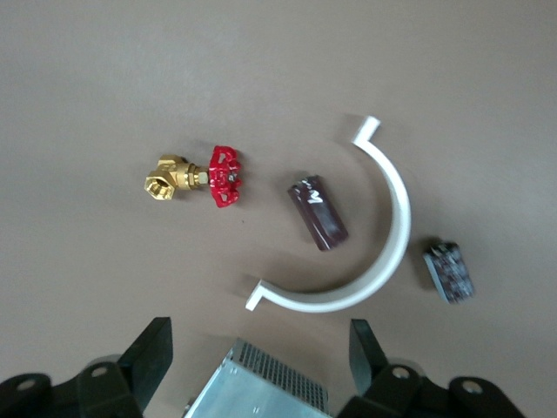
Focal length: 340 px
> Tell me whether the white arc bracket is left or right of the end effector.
The white arc bracket? right.
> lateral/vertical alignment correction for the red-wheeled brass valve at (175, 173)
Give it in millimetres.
Correction is 77 millimetres left and 84 millimetres up.
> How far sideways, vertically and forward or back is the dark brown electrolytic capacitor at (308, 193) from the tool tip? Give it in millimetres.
33 millimetres right, 67 millimetres up and 125 millimetres forward to get there.
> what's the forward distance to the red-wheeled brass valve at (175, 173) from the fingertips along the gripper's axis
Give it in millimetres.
Close to 121 millimetres.
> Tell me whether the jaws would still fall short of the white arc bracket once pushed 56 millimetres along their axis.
yep
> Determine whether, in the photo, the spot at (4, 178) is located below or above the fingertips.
In the photo, the spot at (4, 178) is above the fingertips.
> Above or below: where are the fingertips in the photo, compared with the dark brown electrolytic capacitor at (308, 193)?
The fingertips appear below the dark brown electrolytic capacitor at (308, 193) in the photo.
